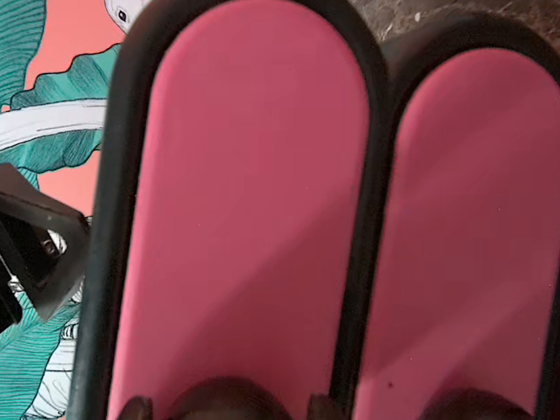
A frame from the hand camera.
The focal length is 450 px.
1. Guess how far the top drawer at (248, 176) is from the lens.
3.9 in
2. Need the farther of the surface at (523, 212) and the surface at (159, 111) from the camera.
the surface at (523, 212)
3. Depth estimate for the surface at (540, 115), please.
4.6 in
4. i need the depth for the surface at (383, 100)
4.2 in
5. Tell me how far into the scene the surface at (495, 2) sits, measured from the camera.
9.9 in
6. Say whether the surface at (455, 378) is located less than 8.7 in from the camera that shot this. True or false?
true
7. At what distance from the camera does the surface at (509, 50) appear?
4.4 in
8. What is the distance between the surface at (383, 100) and the top drawer at (248, 176), measured point to point?
1.4 in
